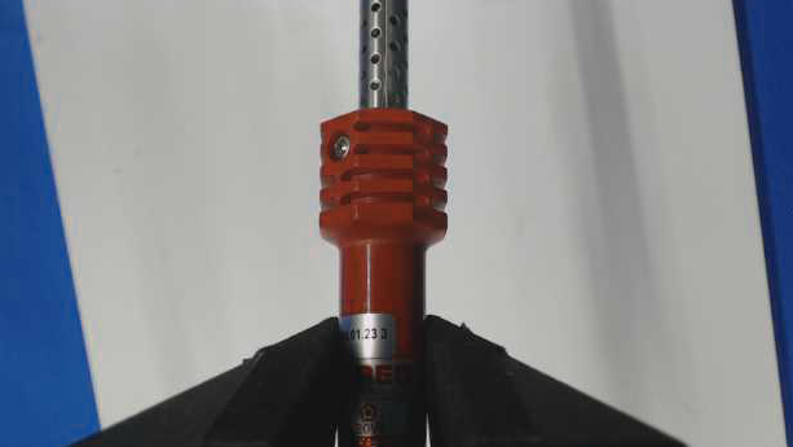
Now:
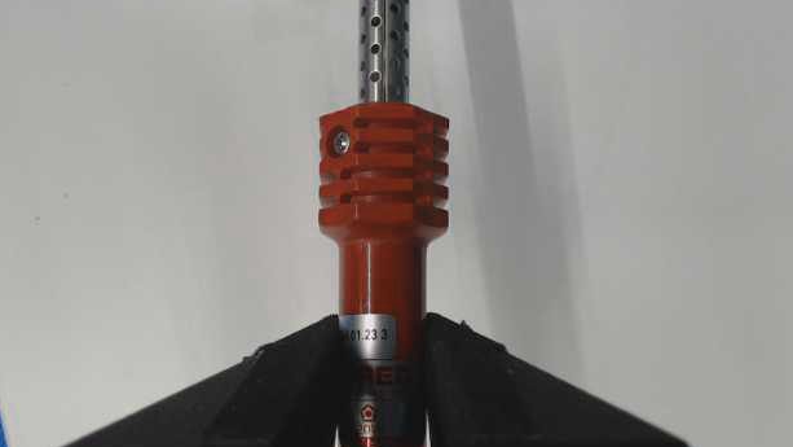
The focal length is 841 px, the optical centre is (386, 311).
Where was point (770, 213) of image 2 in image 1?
[693, 159]
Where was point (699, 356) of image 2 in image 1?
[643, 276]
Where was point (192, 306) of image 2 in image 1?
[234, 239]
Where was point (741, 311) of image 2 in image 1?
[676, 238]
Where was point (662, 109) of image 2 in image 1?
[602, 78]
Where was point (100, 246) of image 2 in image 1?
[163, 192]
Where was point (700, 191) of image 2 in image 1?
[636, 142]
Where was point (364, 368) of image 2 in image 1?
moved
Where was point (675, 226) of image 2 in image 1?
[618, 170]
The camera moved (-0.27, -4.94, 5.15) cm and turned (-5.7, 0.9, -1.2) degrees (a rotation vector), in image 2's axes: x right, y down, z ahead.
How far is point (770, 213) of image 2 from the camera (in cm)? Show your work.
Match in image 1: (693, 159)
Lens distortion: small
With the camera's turn undone = (693, 159) rotated by (5.7, -0.9, 1.2) degrees = (689, 78)
Shift in y = 78 - 213 = -135 px
Pixels from centre = 78 - 311 = -233 px
Depth = (focal length * move down - pixels from centre * move ahead) / shift = (841 * (-4.94) - (-233) * 5.15) / (-135) = (-4154.54 - (-1199.95)) / (-135) = -2954.59 / (-135) = 21.9 cm
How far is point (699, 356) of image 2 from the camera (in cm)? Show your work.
Match in image 1: (643, 276)
Lens distortion: small
With the camera's turn undone = (643, 276) rotated by (5.7, -0.9, 1.2) degrees = (632, 197)
Shift in y = 197 - 356 = -159 px
Pixels from centre = 197 - 311 = -114 px
Depth = (focal length * move down - pixels from centre * move ahead) / shift = (841 * (-4.94) - (-114) * 5.15) / (-159) = (-4154.54 - (-587.1)) / (-159) = -3567.44 / (-159) = 22.4 cm
